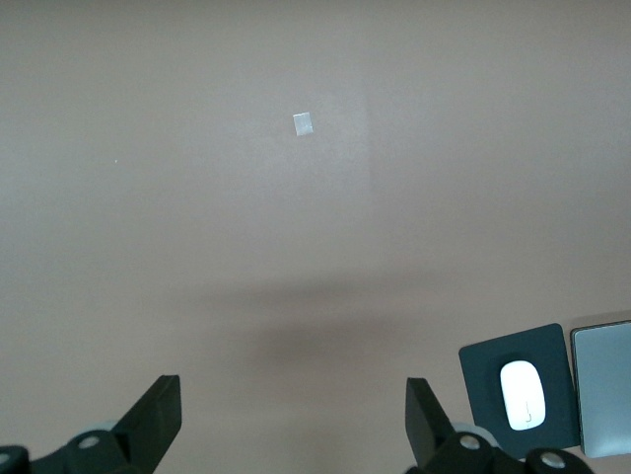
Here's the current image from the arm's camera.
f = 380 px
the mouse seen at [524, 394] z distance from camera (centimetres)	57.3
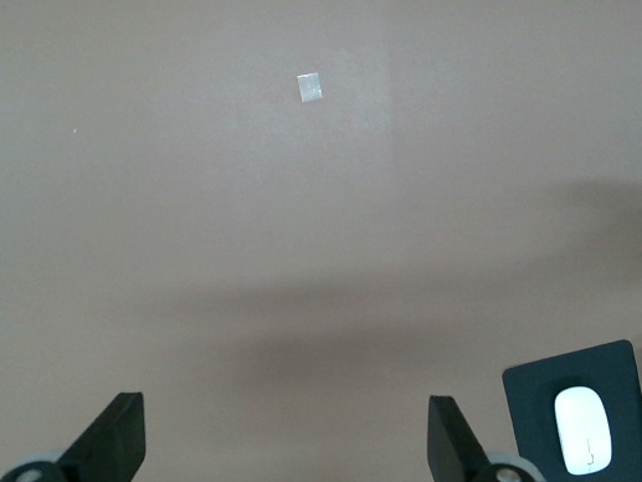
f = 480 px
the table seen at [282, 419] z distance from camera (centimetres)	60.1
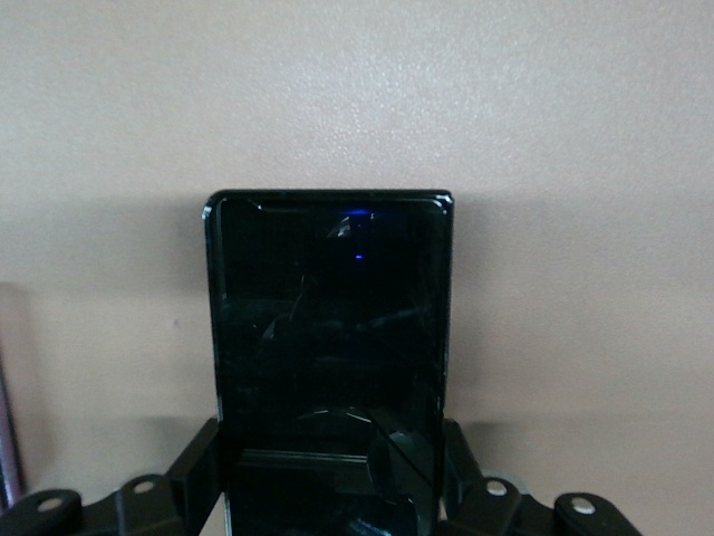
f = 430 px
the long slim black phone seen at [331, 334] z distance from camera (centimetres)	12.6
